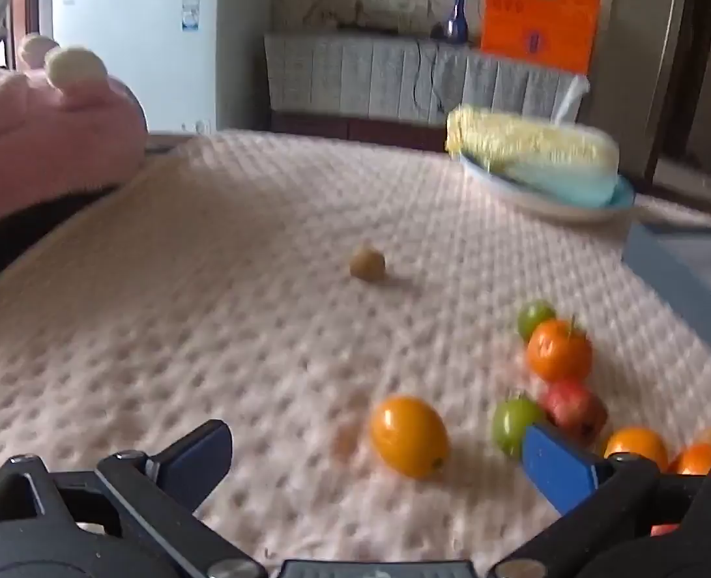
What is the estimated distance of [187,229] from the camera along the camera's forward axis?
15.26 inches

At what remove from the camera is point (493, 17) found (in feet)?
4.933

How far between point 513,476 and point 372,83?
174.9cm

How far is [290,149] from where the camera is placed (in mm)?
577

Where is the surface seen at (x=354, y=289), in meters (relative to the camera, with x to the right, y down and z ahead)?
(0.000, 0.000, 0.332)

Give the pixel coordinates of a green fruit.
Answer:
(513, 423)

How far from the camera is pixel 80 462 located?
189mm

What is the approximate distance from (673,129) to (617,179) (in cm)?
326.5

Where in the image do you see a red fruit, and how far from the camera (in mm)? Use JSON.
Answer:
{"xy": [572, 407], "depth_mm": 213}

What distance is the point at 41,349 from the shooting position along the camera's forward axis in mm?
253

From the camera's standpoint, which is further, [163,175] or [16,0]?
[16,0]

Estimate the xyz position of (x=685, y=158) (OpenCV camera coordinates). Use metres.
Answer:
(2.380, -0.988, 2.862)

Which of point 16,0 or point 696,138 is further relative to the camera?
point 696,138

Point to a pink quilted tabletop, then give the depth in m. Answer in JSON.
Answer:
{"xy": [184, 322], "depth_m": 0.288}

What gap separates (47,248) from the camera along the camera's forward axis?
0.350 metres

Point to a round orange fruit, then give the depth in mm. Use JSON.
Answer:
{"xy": [559, 348], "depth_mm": 250}

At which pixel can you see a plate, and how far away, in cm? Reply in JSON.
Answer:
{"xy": [543, 199], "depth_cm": 43.4}

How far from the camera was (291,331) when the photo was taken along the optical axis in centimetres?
29.0

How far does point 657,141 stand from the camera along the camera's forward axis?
6.246 feet

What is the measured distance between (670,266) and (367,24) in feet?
6.634

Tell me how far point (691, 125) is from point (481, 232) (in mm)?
3487

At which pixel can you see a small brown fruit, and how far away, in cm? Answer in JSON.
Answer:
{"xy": [367, 264], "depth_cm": 33.4}

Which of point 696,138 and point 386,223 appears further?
point 696,138
